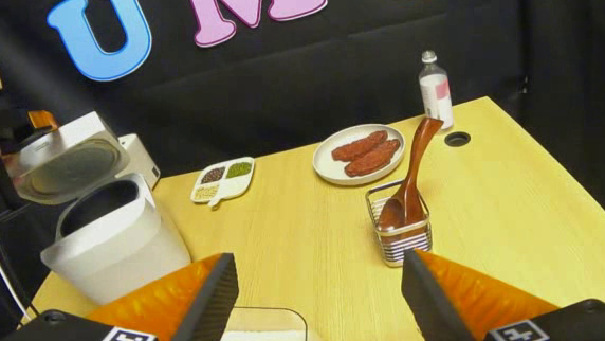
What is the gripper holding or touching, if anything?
The gripper doesn't appear to be holding anything.
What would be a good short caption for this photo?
Gripper above a kitchen-style tabletop
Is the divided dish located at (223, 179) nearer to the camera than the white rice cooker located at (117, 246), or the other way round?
It's the white rice cooker.
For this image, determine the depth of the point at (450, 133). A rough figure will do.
66 cm or so.
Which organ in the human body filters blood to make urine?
The kidney
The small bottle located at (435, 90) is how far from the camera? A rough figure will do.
Around 62 cm.
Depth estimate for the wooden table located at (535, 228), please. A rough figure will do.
It's about 40 cm away.
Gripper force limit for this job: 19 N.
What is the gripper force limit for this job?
19 N
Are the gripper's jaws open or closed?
Open
